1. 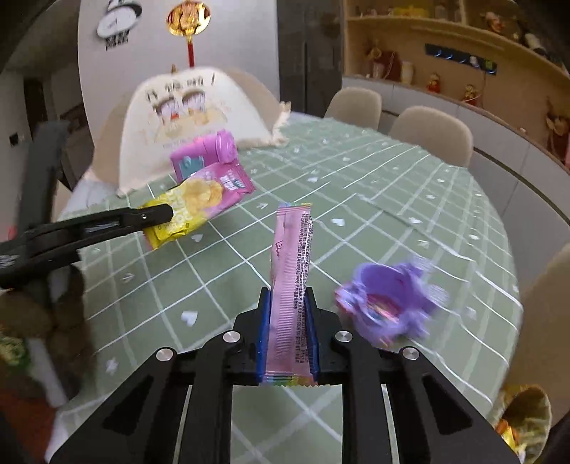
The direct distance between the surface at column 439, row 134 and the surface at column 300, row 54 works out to 55.9 in.
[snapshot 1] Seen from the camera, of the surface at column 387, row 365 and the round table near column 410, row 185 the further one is the round table near column 410, row 185.
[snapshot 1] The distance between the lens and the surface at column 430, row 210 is 11.4 in.
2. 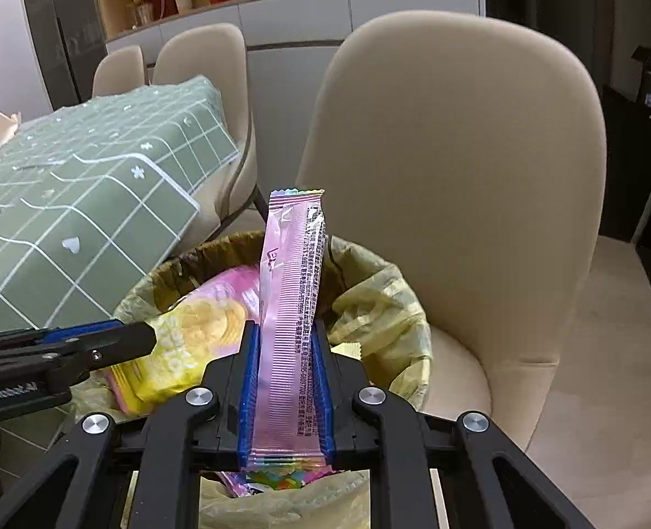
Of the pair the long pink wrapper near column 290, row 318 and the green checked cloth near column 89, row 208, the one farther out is the green checked cloth.
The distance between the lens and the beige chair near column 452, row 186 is 15.1 in.
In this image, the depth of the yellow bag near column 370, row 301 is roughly 9.5 in.
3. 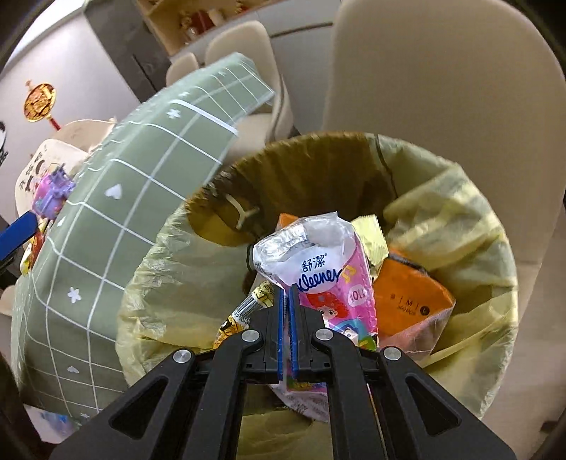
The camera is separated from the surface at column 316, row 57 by 30.6 in.
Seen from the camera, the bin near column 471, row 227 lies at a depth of 3.2 in.
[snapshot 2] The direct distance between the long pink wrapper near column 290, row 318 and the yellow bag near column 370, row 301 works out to 5.4 in.
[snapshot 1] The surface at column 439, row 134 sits 25.7 in from the camera.
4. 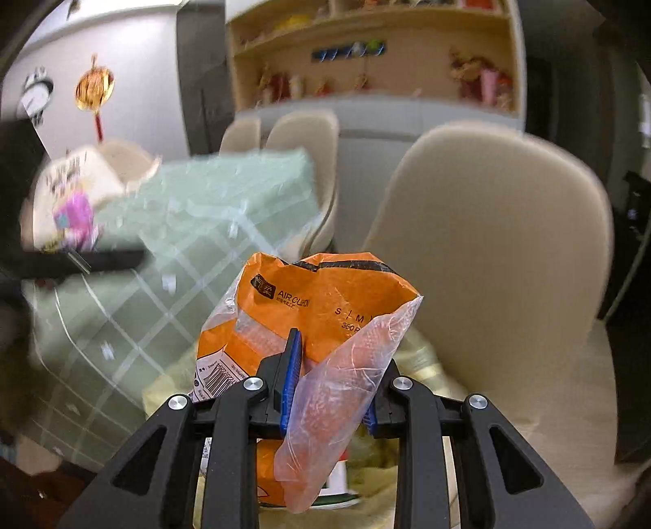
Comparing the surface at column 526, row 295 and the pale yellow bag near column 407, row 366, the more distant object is the surface at column 526, row 295.
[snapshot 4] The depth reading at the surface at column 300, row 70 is 49.1 in.
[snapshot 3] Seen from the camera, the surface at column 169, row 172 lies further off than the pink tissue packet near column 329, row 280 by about 2.6 in.
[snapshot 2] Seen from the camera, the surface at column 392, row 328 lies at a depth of 8.4 in.
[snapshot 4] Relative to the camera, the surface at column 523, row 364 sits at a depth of 10.9 in.
